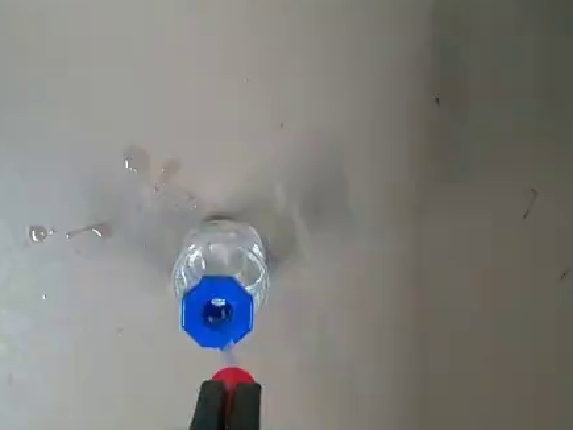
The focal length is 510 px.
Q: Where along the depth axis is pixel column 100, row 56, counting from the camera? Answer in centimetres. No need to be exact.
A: Measured from the camera, pixel column 100, row 56 is 32 cm away.
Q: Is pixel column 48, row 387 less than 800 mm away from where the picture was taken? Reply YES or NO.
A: YES.
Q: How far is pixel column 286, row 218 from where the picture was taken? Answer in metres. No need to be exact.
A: The z-distance from the camera to pixel column 286, row 218 is 0.34 m.
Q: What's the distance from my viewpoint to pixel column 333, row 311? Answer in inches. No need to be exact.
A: The distance between the lens and pixel column 333, row 311 is 14 in.
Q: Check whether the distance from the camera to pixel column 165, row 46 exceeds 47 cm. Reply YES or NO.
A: NO.
